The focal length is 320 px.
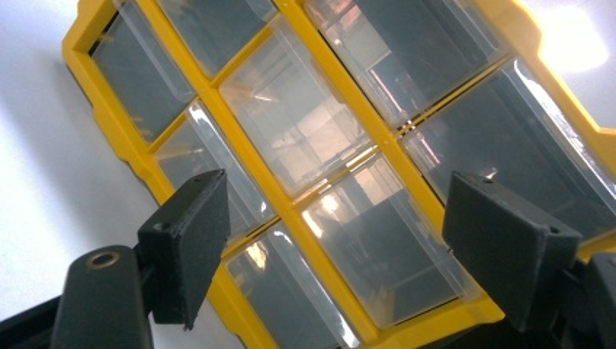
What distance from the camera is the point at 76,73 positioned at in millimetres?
299

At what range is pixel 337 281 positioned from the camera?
0.246m

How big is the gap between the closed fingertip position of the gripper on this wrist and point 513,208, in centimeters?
5.5

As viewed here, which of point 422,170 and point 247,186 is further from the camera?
point 247,186

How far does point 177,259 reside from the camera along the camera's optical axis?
0.068 metres

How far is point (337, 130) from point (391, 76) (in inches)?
2.03

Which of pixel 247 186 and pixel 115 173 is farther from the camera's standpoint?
pixel 115 173

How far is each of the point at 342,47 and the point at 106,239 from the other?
0.233m

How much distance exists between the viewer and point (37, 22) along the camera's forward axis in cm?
31.5

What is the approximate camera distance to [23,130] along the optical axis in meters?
0.245

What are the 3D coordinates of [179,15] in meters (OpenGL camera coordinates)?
(-0.107, 0.133, -0.263)

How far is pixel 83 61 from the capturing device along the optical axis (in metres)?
0.300

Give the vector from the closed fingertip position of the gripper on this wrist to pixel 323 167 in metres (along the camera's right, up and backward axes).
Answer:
(0.003, 0.011, -0.127)

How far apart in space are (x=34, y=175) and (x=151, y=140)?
91mm

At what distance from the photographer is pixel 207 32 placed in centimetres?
25.5

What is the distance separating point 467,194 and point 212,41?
23.5 centimetres

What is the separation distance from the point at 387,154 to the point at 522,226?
5.82 inches

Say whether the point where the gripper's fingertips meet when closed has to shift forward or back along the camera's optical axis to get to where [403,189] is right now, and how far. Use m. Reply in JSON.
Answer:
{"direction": "forward", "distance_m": 0.105}

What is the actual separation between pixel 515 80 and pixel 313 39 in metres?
0.129

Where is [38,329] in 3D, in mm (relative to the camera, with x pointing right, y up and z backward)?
(-50, -29, -58)

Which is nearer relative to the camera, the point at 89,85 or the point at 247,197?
the point at 247,197

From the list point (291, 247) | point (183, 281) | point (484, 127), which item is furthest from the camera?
point (291, 247)

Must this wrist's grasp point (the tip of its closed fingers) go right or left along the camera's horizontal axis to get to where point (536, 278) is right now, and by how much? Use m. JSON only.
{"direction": "right", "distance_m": 0.040}

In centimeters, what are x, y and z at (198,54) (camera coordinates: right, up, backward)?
(-9.0, 9.9, -26.1)

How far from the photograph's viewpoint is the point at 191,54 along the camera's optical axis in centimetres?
26.3

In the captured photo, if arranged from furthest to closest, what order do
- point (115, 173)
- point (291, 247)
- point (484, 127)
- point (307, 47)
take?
1. point (115, 173)
2. point (291, 247)
3. point (307, 47)
4. point (484, 127)

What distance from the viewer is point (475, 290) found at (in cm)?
20.8
